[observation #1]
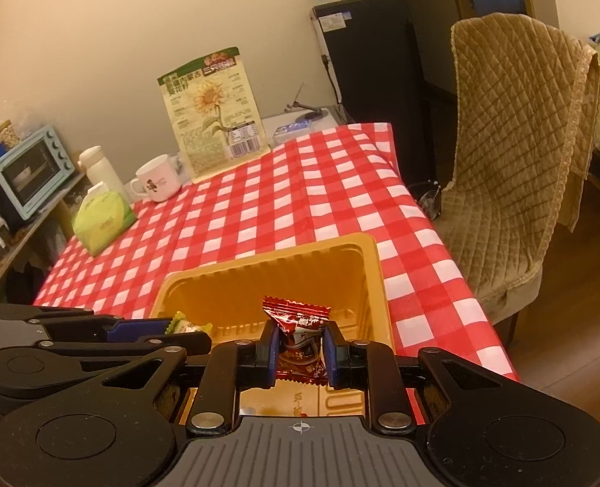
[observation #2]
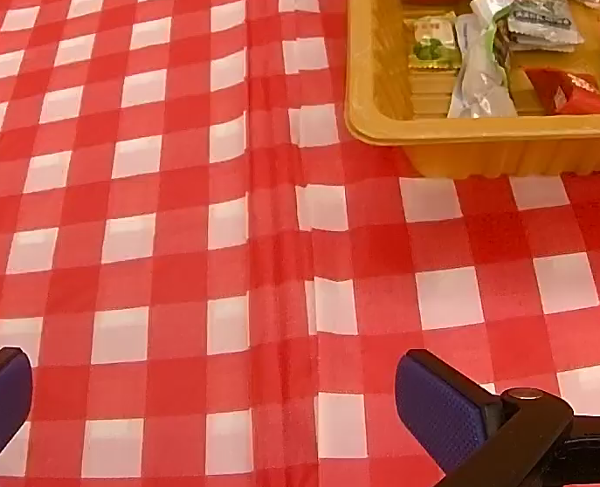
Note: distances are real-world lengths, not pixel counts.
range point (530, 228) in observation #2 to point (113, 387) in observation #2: 21.0 centimeters.
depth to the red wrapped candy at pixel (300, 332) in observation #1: 13.5 centimeters.
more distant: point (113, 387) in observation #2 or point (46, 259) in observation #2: Point (46, 259) in observation #2.
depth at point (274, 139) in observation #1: 68.3 centimeters.
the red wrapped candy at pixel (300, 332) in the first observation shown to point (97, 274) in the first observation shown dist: 54.9 centimeters.
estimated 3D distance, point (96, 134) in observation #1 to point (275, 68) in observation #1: 89.5 centimeters.
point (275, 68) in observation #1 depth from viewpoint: 115.2 centimeters.
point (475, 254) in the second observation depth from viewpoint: 30.0 centimeters.
